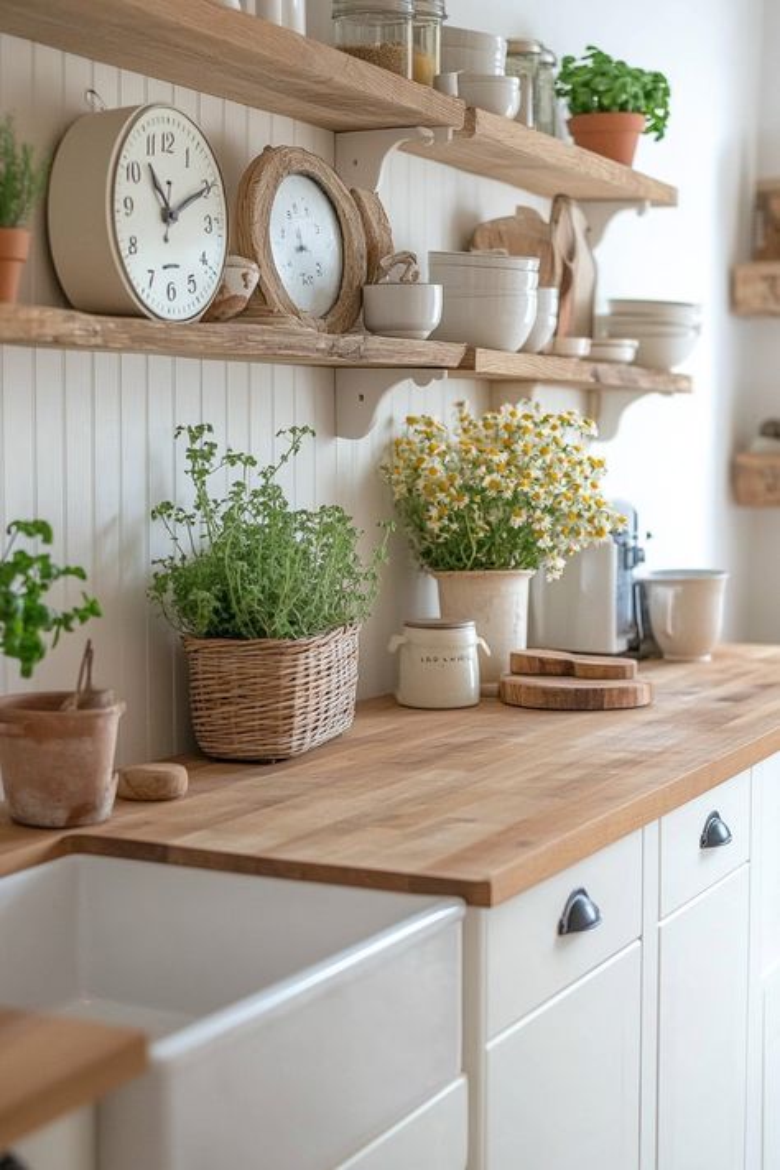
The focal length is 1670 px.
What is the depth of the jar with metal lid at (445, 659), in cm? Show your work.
Edge pixels: (389, 650), (489, 650)
Real size ≈ 16.1 cm
Size in the image = 489 − 389 = 100 px
Depth = focal length × real size ÷ size in the image = 1670 × 16.1 ÷ 100 = 268.9 cm
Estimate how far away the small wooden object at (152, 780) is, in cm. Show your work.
Edge pixels: (117, 784), (189, 780)
Real size ≈ 8.5 cm
Size in the image = √((189 − 117)² + (784 − 780)²) = 72 px
Depth = focal length × real size ÷ size in the image = 1670 × 8.5 ÷ 72 = 197.2 cm
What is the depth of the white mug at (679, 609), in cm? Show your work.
Edge pixels: (684, 569), (684, 662)
Real size ≈ 18.0 cm
Size in the image = 662 − 569 = 93 px
Depth = focal length × real size ÷ size in the image = 1670 × 18.0 ÷ 93 = 323.2 cm
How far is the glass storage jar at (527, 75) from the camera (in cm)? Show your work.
Edge pixels: (525, 38), (521, 124)
Real size ≈ 15.4 cm
Size in the image = √((525 − 521)² + (124 − 38)²) = 86 px
Depth = focal length × real size ÷ size in the image = 1670 × 15.4 ÷ 86 = 299.0 cm
